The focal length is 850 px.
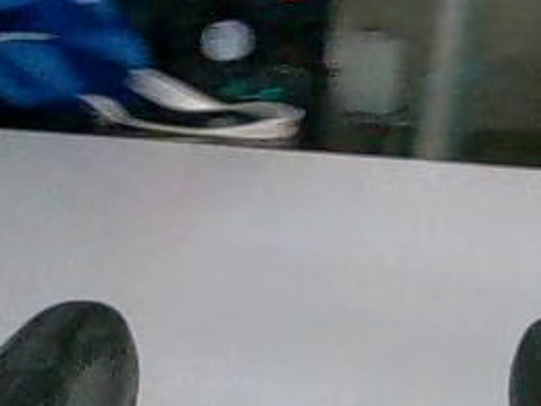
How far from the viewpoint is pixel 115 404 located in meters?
0.093

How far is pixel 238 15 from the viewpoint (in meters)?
0.995

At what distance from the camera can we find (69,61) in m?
0.787

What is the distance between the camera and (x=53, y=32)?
784 mm

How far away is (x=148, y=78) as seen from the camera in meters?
0.814

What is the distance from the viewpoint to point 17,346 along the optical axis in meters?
0.082
